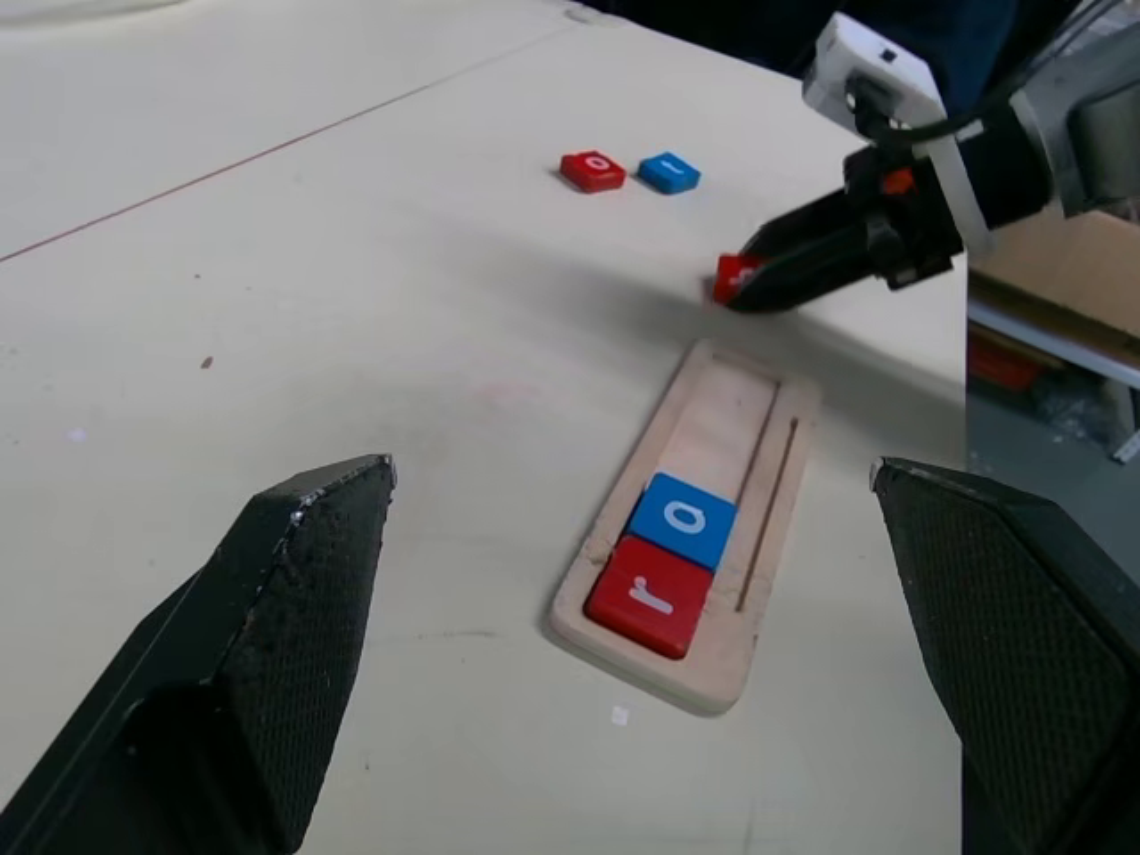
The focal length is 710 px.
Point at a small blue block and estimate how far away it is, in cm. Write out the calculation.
Position in the image: (686, 521)
Endpoints: (641, 501), (727, 539)
Size in pixels = sqrt((727 - 641)^2 + (539 - 501)^2) = 94 px
Actual size ≈ 3.1 cm
Distance from the camera = focal length * actual size / size in pixels = 710 * 3.1 / 94 = 23.4 cm
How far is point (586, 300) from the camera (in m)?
0.346
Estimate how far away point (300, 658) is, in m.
0.070
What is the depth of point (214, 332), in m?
0.275
